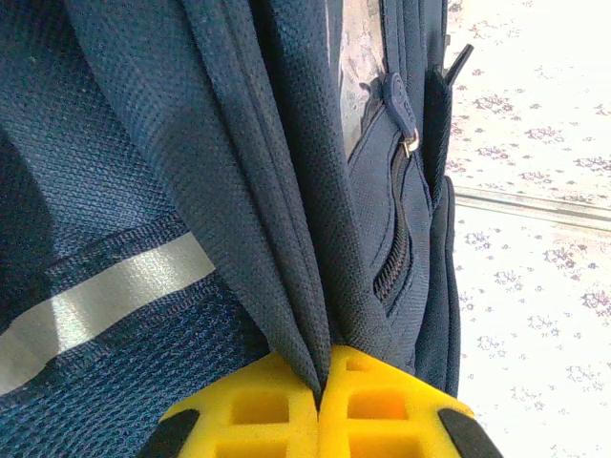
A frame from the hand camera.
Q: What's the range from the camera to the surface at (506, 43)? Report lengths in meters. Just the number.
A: 0.375
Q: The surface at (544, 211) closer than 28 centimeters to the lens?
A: no
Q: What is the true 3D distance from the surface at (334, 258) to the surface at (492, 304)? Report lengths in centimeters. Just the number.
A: 62.2
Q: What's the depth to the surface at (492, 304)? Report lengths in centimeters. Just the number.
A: 62.4
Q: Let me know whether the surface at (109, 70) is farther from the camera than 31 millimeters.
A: yes
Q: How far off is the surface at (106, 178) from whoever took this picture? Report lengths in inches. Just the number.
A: 3.6
